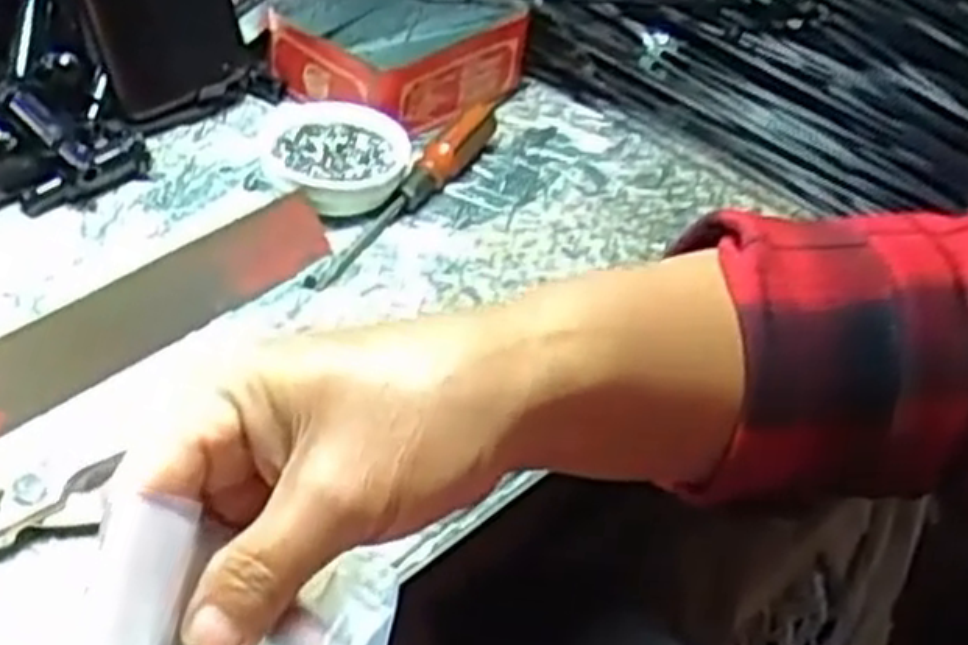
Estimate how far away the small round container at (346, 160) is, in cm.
57.2
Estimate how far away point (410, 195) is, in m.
0.56
